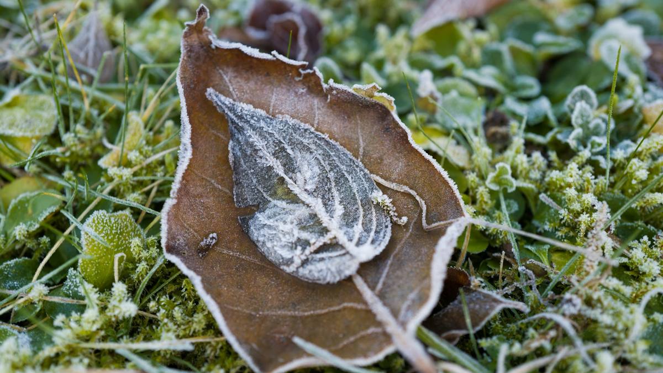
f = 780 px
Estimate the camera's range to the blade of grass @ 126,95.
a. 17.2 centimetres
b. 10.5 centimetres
a
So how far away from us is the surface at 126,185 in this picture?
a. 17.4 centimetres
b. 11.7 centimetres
a
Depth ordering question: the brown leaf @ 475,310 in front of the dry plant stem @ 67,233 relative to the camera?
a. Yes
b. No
a
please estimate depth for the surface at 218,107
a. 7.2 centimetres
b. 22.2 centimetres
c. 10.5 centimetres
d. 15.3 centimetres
d
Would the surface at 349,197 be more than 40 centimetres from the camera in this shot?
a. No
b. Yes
a
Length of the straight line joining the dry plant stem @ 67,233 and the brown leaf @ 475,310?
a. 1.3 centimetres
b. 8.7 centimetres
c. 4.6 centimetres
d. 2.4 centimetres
b
